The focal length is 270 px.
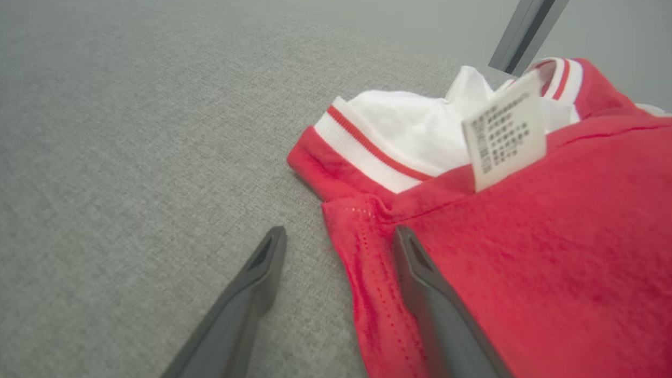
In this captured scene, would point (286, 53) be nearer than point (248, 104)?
No

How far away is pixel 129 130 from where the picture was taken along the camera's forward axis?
13.4 centimetres

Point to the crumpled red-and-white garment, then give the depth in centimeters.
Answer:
(528, 263), 8.8 centimeters

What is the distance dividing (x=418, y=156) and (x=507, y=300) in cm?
6.1

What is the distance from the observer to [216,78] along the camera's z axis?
0.17 m

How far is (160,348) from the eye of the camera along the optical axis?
7.6 cm

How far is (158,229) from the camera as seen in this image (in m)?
0.10

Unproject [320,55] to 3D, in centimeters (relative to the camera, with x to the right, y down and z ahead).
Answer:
(-1.2, -9.8, 20.3)

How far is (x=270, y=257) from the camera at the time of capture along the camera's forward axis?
8.5cm

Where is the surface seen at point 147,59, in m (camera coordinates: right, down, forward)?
(-0.126, -0.087, 0.180)

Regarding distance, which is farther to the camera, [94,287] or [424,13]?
[424,13]

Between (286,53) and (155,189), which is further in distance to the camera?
(286,53)

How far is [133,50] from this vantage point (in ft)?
0.61

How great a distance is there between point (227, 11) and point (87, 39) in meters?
0.12

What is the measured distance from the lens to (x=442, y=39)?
548mm

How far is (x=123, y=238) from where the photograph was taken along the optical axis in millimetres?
97

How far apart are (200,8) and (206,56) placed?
0.358 ft

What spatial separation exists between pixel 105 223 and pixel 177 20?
0.21 metres
